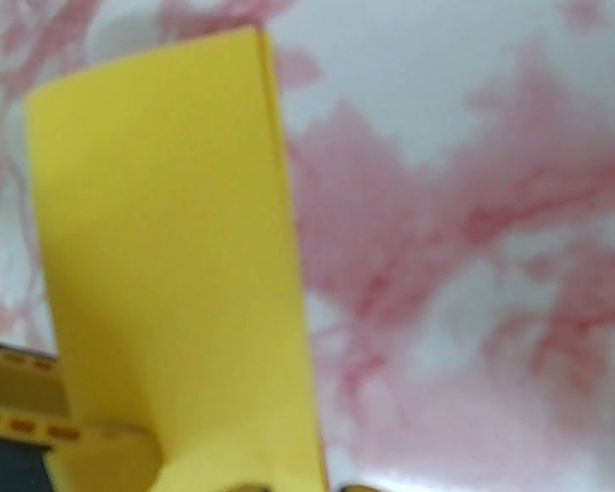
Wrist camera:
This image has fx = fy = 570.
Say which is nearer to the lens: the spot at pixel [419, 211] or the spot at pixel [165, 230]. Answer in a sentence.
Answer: Comparing the spot at pixel [419, 211] and the spot at pixel [165, 230], the smaller distance from the camera belongs to the spot at pixel [419, 211].
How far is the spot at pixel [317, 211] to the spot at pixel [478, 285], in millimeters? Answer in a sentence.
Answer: The segment joining the spot at pixel [317, 211] and the spot at pixel [478, 285] has a length of 43 mm.
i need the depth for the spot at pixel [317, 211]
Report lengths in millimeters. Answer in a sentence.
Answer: From the viewpoint of this photo, the spot at pixel [317, 211] is 135 mm away.
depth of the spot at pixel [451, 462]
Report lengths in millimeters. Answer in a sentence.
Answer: The distance from the camera to the spot at pixel [451, 462] is 119 mm.
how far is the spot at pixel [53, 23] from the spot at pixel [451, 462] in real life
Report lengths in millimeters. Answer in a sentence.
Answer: A straight line from the spot at pixel [451, 462] to the spot at pixel [53, 23] would be 223 mm long.
